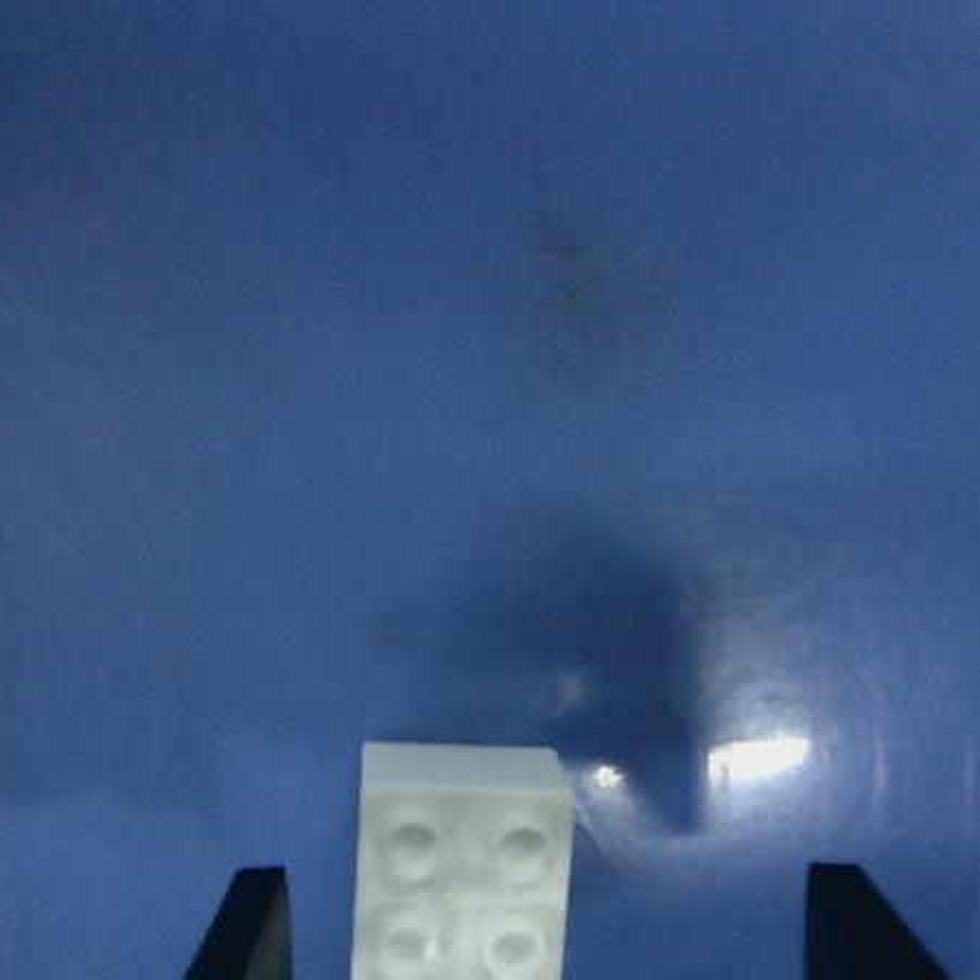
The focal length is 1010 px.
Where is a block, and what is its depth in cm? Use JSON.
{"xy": [462, 825], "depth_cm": 15.8}
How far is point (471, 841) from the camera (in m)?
0.159
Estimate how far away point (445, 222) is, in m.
0.167
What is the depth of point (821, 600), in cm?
18.1
